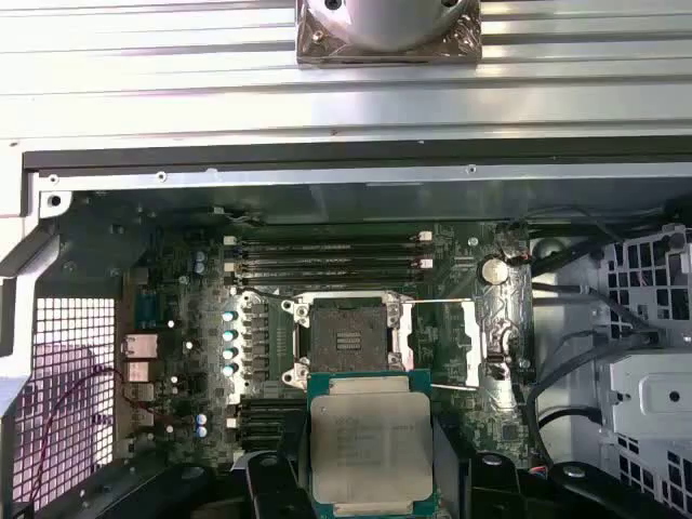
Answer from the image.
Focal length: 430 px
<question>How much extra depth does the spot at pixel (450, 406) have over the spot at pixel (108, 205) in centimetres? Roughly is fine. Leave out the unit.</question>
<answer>8</answer>
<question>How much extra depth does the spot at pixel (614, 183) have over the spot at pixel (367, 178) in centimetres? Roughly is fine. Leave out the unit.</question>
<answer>4</answer>
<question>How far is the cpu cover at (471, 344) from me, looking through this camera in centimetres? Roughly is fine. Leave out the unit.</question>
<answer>33</answer>
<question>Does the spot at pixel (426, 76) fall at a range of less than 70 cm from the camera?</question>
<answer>Yes.</answer>
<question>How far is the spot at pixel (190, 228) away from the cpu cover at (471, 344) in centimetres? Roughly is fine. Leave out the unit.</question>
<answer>24</answer>
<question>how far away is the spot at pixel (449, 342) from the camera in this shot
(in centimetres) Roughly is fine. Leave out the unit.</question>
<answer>33</answer>
